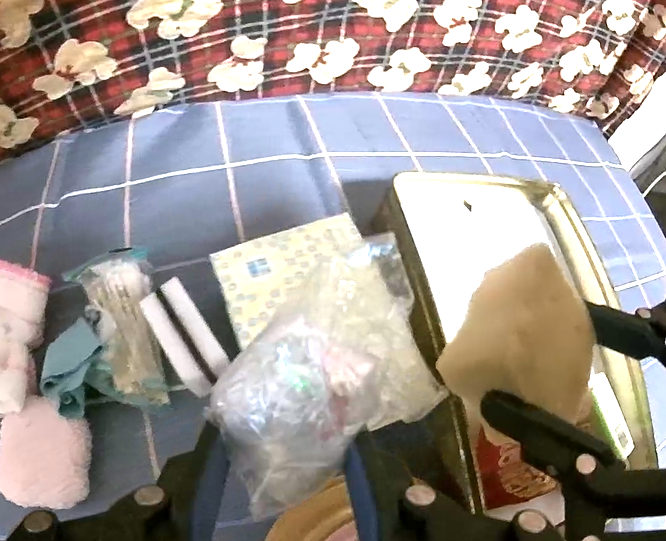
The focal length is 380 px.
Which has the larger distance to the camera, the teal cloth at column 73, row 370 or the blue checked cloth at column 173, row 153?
blue checked cloth

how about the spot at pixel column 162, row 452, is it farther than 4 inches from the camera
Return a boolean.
true

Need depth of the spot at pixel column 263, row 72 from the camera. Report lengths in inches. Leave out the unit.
14.1

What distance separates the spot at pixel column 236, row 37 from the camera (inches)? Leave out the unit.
11.8

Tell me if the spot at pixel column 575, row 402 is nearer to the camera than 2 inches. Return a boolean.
false

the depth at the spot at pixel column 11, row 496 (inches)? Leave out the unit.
5.4

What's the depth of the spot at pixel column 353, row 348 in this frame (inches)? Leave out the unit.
4.0

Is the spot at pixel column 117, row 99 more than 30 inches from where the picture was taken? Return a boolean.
false

